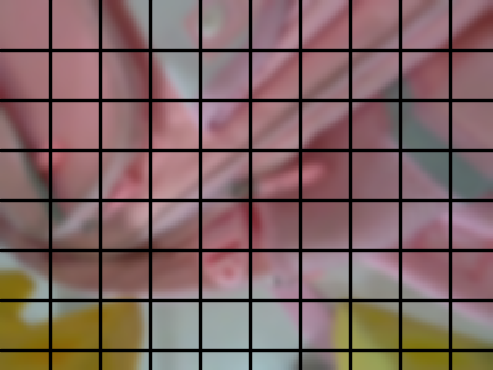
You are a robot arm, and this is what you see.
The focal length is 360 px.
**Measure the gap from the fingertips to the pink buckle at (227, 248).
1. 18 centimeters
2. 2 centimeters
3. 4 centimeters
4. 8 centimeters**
4.

